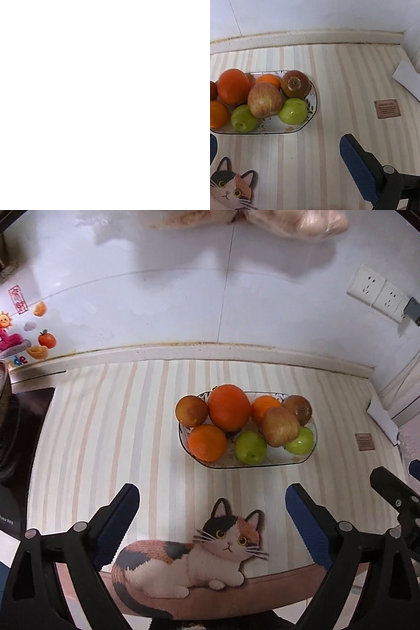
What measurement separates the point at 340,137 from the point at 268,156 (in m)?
0.159

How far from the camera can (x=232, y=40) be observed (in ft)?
1.361

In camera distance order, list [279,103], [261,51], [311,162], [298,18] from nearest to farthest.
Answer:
[279,103]
[311,162]
[298,18]
[261,51]

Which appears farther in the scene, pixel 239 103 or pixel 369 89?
pixel 369 89

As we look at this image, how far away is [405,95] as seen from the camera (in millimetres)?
420

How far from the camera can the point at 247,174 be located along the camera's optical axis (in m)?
0.299

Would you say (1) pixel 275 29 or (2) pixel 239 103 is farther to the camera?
(1) pixel 275 29

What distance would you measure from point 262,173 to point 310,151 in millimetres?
111

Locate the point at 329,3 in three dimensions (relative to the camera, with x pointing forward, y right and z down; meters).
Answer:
(0.370, 0.052, -0.264)

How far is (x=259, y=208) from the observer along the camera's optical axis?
269 mm

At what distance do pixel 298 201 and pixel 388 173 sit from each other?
10.62 inches

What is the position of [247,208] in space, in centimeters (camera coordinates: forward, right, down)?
(26.5, -12.2, 21.7)

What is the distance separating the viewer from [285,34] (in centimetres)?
43.6

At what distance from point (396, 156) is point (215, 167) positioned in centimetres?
41.6

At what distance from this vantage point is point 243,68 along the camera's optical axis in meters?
0.420

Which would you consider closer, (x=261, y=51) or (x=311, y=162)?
(x=311, y=162)

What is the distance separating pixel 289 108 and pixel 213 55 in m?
0.344

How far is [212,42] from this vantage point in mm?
407

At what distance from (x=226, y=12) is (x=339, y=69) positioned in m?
0.348

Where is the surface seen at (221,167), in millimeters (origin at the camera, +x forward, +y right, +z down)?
(296, -196, 144)

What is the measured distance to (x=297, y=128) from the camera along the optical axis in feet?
1.148

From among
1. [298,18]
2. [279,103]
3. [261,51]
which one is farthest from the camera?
[261,51]

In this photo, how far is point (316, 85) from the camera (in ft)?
1.350
